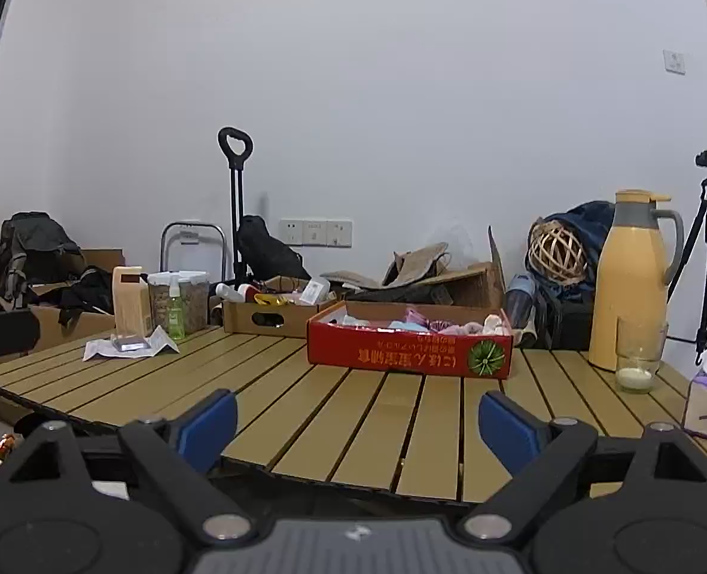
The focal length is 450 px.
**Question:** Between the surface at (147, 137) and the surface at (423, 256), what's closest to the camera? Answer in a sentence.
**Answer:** The surface at (423, 256) is nearer the lens.

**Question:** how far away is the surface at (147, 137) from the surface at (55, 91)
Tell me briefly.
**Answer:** Close to 2.5 feet.

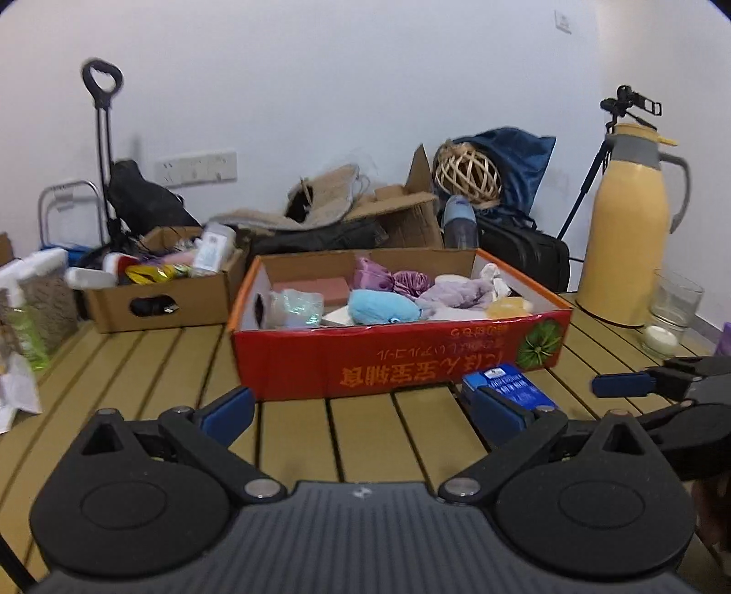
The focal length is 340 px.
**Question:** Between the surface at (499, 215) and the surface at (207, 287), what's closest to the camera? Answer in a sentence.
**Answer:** The surface at (207, 287) is nearer the lens.

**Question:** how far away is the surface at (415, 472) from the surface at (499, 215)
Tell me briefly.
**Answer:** Close to 2.6 feet.

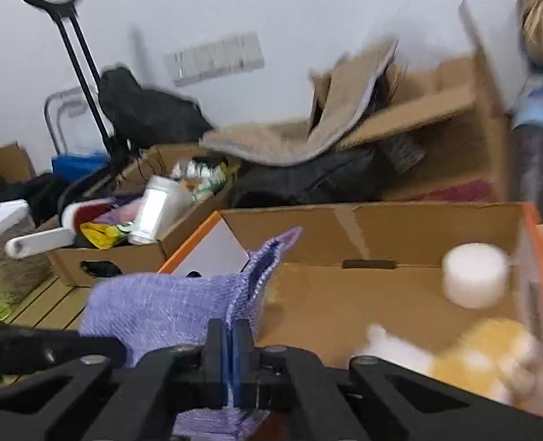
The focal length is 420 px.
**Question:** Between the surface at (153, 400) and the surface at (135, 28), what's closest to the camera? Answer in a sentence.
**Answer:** The surface at (153, 400) is nearer the lens.

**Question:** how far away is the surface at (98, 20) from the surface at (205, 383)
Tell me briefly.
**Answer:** Close to 3.8 feet.

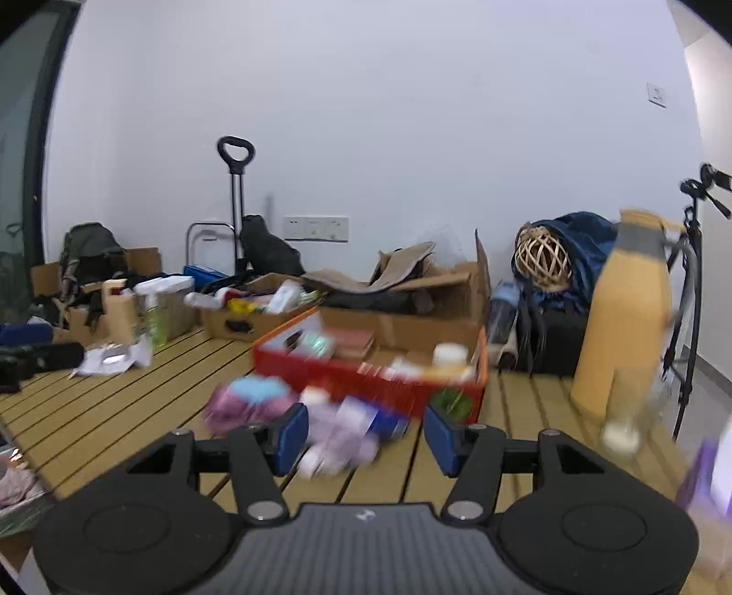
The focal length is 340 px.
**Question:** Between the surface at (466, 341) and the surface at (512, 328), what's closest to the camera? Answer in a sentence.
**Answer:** The surface at (466, 341) is nearer the lens.

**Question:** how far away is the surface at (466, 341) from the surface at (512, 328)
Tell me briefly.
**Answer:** Close to 0.6 feet.

